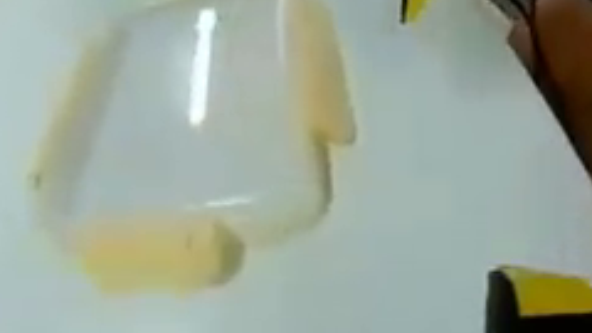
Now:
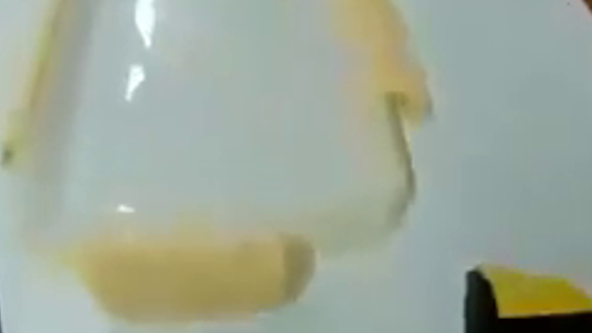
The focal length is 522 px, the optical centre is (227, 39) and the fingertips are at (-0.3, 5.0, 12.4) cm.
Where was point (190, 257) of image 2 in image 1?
[153, 250]
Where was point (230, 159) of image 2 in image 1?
[197, 180]
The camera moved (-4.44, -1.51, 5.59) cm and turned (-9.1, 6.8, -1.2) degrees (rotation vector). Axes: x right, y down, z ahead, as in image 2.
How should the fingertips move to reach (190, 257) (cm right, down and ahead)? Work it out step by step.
In image 1: (153, 250)
Lens distortion: significant, but it mostly cancels in the depth
Corrected for the turn = (153, 250) rotated by (9.1, -6.8, 1.2) degrees = (90, 160)
Shift in x = 90 - 190 = -100 px
Pixels from centre = 90 - 227 = -137 px
Depth = (focal length · move right - pixels from centre · move ahead) / shift = (522 · (-4.44) - (-137) · 5.59) / (-100) = (-2317.68 - (-765.83)) / (-100) = -1551.85 / (-100) = 15.5 cm
Right of the camera ≈ -1.2 cm
Down from the camera ≈ 6.9 cm
From the fingertips = (right, down, depth) - fingertips = (-1.2, 6.9, 15.5) - (-0.3, 5.0, 12.4) = (-0.9, 1.9, 3.1) cm
Between the fingers? no
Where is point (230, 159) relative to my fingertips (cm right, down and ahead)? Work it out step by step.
In image 1: (197, 180)
Lens distortion: small
Corrected for the turn = (197, 180) rotated by (9.1, -6.8, 1.2) degrees = (134, 94)
Shift in x = 134 - 230 = -96 px
Pixels from centre = 134 - 227 = -93 px
Depth = (focal length · move right - pixels from centre · move ahead) / shift = (522 · (-4.44) - (-93) · 5.59) / (-96) = (-2317.68 - (-519.87)) / (-96) = -1797.81 / (-96) = 18.7 cm
Right of the camera = (x - centre x) · depth / focal length = (230 - 227) · 18.7 / 522 = 0.1 cm
Down from the camera = (y - centre y) · depth / focal length = (159 - 39) · 18.7 / 522 = 4.3 cm
From the fingertips = (right, down, depth) - fingertips = (0.1, 4.3, 18.7) - (-0.3, 5.0, 12.4) = (0.4, -0.7, 6.3) cm
Between the fingers? no
